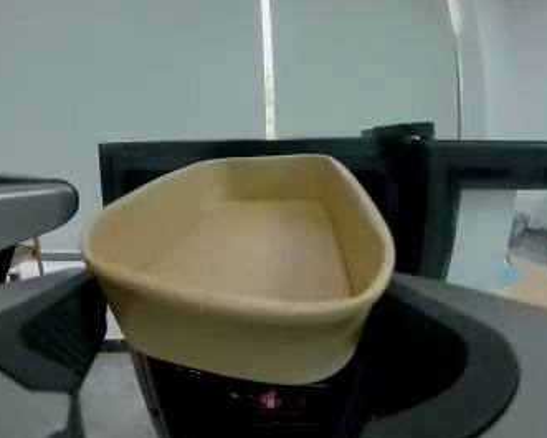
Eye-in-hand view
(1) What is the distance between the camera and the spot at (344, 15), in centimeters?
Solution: approx. 116.4 centimeters
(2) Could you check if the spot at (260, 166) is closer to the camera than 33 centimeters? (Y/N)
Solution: Y
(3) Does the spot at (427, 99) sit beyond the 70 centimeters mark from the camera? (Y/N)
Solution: Y
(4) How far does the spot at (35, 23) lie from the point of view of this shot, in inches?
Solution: approx. 24.0 inches
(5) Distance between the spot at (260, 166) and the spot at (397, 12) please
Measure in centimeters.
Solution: approx. 196.4 centimeters
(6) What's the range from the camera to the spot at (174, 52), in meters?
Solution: approx. 0.927 meters
